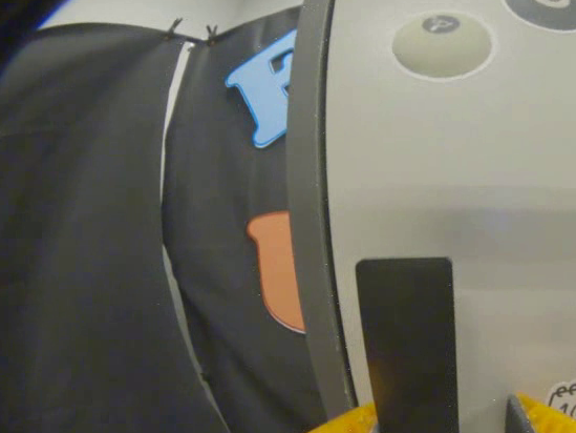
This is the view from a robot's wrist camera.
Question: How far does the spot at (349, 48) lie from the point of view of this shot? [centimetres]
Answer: around 15.3 cm

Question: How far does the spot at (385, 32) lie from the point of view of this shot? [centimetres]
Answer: around 14.7 cm

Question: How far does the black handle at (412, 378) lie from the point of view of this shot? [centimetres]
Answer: around 9.5 cm

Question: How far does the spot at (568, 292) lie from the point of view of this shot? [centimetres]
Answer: around 9.8 cm

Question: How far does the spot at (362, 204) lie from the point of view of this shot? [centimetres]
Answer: around 14.3 cm

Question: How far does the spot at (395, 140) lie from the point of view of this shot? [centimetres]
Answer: around 13.9 cm

